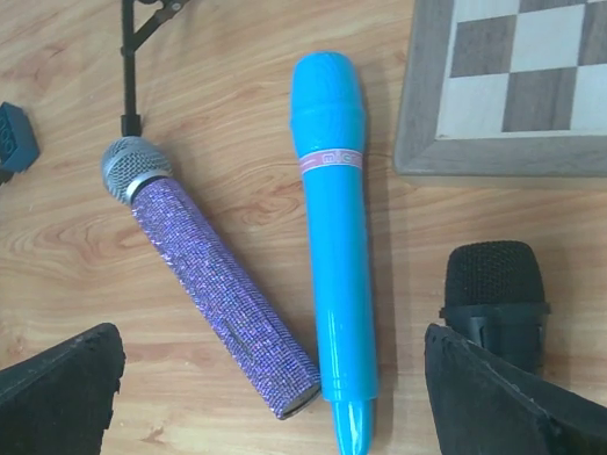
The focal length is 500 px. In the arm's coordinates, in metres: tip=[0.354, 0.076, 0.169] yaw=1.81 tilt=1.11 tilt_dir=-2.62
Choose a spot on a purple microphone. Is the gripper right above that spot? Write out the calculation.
Purple microphone: pixel (221, 297)
Spot straight below the gripper: (416, 345)
Offset right in the picture ≈ -0.111 m
Offset up in the picture ≈ 0.031 m
Picture right, in the arm's axes = (cos(yaw), sin(yaw)) = (cos(1.81), sin(1.81)) = (-0.237, 0.972)
Picture up, in the arm's axes = (-sin(yaw), cos(yaw)) = (-0.972, -0.237)
Move = offset right · picture right + offset up · picture up = -0.111 · (-0.237, 0.972) + 0.031 · (-0.972, -0.237) = (-0.004, -0.115) m
New position = tip + move = (0.354, 0.076) + (-0.004, -0.115) = (0.350, -0.039) m
Distance to move = √((-0.004)² + (-0.115)²) = 0.115 m
Lined up (within 0.02 m)? 0.115 ≥ 0.02, so no
